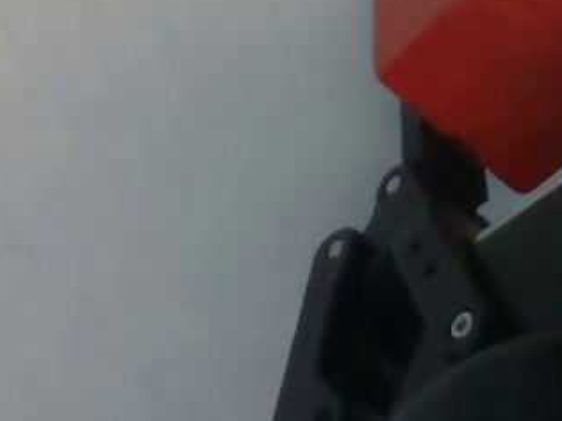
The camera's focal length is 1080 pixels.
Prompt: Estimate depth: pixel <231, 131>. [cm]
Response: About 32.3 centimeters.

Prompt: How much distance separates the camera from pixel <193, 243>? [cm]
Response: About 34.9 centimeters.

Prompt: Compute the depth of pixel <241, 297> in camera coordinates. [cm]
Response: About 35.9 centimeters.

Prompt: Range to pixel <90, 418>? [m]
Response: About 0.398 meters.

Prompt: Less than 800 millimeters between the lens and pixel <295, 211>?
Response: Yes.

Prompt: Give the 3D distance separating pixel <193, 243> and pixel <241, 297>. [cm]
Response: About 2.6 centimeters.

